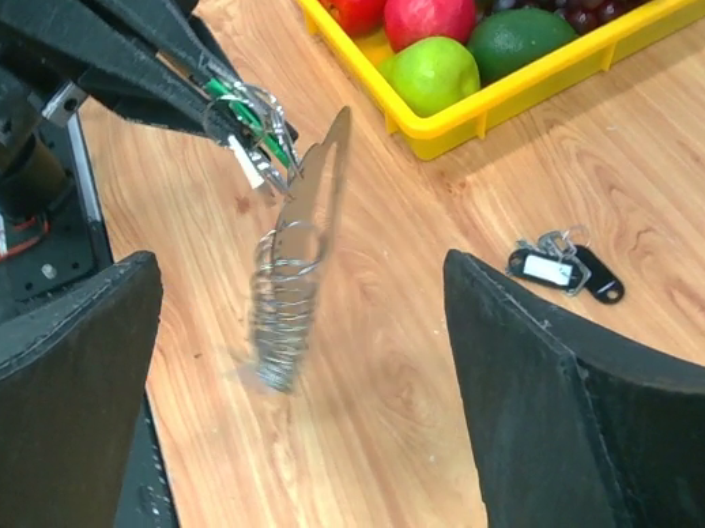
> What distance along the pointing axis separates the jaws from the black tag at (603,283)? In cm, please.
12.6 cm
> The black tag at (603,283) right of the gripper? Yes or no?
yes
